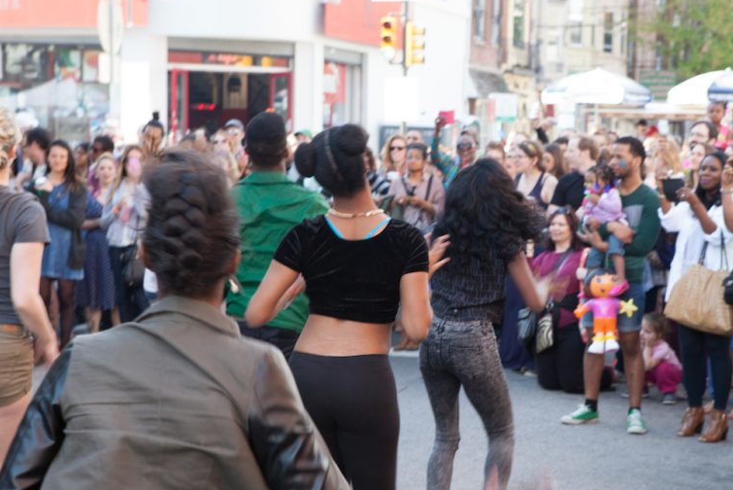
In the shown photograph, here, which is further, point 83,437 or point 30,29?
point 30,29

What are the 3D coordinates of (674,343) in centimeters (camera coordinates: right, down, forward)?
(256, 82, 1043)

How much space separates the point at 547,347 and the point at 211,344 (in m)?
8.15

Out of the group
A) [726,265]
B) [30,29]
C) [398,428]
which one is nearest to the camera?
[398,428]

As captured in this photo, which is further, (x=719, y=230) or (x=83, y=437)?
(x=719, y=230)

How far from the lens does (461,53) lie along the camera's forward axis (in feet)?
117

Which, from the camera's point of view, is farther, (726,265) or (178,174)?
(726,265)

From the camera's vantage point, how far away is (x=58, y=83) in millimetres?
23393

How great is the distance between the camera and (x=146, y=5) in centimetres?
2265

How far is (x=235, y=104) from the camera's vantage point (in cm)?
2473

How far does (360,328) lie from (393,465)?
20.1 inches

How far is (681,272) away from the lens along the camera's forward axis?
356 inches

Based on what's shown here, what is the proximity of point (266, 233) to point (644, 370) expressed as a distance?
4580 mm

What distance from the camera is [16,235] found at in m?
4.96

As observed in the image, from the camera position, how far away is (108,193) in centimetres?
1138

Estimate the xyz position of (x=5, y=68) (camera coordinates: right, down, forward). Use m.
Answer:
(-6.79, -3.32, 23.67)

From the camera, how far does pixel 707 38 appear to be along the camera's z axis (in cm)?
4399

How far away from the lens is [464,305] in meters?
5.70

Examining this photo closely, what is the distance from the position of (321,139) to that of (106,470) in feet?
8.54

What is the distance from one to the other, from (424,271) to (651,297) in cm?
634

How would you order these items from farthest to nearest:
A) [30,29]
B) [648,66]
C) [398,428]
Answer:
1. [648,66]
2. [30,29]
3. [398,428]

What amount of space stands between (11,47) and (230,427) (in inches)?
894

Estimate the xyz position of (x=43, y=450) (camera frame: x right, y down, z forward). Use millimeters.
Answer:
(-590, 375, 2291)
